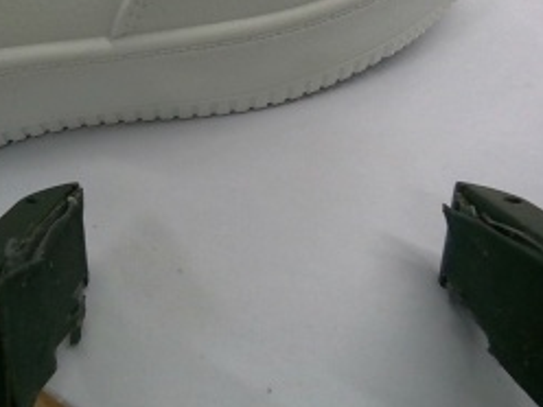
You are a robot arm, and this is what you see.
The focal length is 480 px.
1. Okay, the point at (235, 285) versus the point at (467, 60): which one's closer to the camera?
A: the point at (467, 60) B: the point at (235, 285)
B: the point at (235, 285)
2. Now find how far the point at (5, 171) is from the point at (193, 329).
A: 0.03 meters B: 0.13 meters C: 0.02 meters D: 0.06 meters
D: 0.06 meters
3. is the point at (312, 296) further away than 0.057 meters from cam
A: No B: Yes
B: Yes
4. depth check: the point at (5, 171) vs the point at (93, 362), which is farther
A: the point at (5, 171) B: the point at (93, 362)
A: the point at (5, 171)
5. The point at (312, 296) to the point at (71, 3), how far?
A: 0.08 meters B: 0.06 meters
A: 0.08 meters
